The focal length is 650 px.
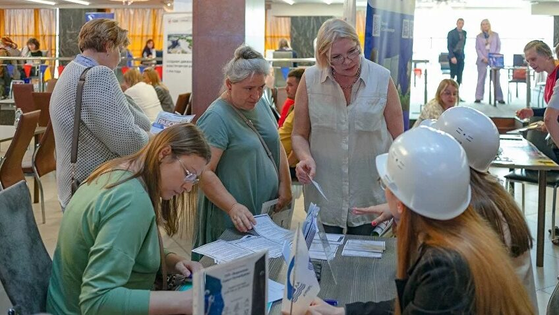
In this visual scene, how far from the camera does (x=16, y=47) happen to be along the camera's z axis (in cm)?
1188

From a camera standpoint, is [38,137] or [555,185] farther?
[38,137]

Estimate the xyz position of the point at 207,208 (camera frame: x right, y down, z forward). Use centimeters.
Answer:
(-29, 21, 265)

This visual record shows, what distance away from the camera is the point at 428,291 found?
1362 millimetres

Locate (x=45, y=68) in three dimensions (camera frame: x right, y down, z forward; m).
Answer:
(-4.04, -1.53, 11.15)

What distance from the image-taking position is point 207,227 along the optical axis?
2666mm

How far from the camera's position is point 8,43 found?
413 inches

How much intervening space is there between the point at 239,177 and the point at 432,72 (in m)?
10.0

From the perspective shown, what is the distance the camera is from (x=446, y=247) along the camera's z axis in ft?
4.49

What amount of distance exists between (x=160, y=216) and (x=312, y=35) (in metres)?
20.1

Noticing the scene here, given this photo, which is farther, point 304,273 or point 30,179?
point 30,179

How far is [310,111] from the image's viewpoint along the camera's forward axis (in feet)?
9.18

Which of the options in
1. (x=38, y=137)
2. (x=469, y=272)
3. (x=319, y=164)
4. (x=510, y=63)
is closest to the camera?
(x=469, y=272)

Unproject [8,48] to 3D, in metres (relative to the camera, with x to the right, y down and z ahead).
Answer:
(-4.47, -1.79, 10.66)

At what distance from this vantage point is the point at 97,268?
162 centimetres

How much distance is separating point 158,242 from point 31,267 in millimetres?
397

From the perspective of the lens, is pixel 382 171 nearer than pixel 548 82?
Yes

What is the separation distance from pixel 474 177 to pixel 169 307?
0.91 m

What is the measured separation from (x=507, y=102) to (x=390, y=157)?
1205cm

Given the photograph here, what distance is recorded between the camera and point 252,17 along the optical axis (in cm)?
516

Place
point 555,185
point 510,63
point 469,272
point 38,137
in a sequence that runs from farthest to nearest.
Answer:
point 510,63
point 38,137
point 555,185
point 469,272

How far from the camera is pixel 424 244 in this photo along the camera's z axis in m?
1.41

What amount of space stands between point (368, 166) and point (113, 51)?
131cm
